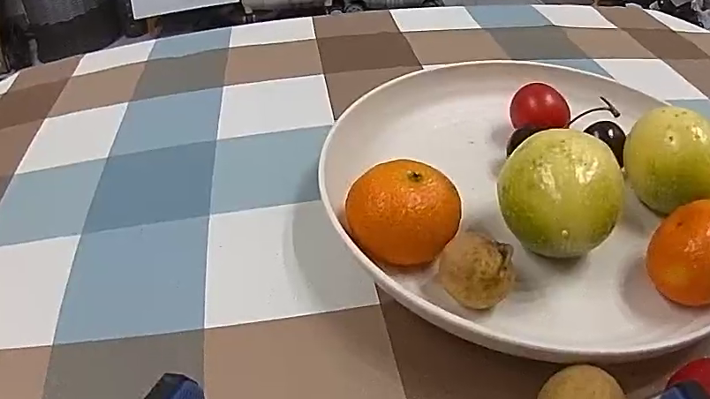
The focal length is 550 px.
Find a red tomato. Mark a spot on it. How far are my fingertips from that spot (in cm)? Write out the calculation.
Where the fingertips would meet: at (428, 364), depth ≈ 13.1 cm
Red tomato: at (535, 105), depth ≈ 30.1 cm
Forward = object depth - fingertip depth = 30.1 - 13.1 = 17.0 cm
Right of the fingertips ≈ 6.0 cm
Down from the fingertips ≈ -10.2 cm
Straight-line distance = √(forward² + right² + down²) = √(17.0² + 6.0² + (-10.2)²) = 20.7 cm
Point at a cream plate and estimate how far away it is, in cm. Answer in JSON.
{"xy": [594, 308], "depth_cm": 23.2}
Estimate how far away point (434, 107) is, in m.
0.324
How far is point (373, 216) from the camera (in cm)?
22.2
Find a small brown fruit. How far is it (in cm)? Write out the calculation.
Location: (477, 268)
Edge pixels: (439, 256), (512, 286)
Span in the image = √((512 - 439)² + (286 - 256)²) = 79 px
True span ≈ 3.1 cm
Depth = focal length · true span / span in the image = 550 · 3.1 / 79 = 21.6 cm
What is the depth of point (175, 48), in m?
0.427
